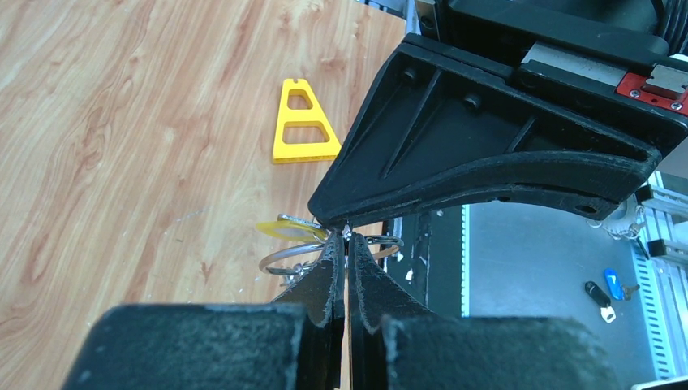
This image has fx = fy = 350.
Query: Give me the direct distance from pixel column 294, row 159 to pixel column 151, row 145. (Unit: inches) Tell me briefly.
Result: The distance is about 6.8 inches.
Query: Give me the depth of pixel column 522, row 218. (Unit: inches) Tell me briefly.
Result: About 22.1 inches.
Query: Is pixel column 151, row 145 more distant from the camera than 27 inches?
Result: no
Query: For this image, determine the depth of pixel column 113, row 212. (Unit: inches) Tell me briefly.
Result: 15.2 inches.
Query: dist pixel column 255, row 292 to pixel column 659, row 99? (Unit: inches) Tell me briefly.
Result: Just about 15.2 inches.
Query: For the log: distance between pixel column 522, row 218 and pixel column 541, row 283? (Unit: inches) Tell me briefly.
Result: approx 4.0 inches
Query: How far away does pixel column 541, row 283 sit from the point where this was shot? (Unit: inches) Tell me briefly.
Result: About 20.8 inches.
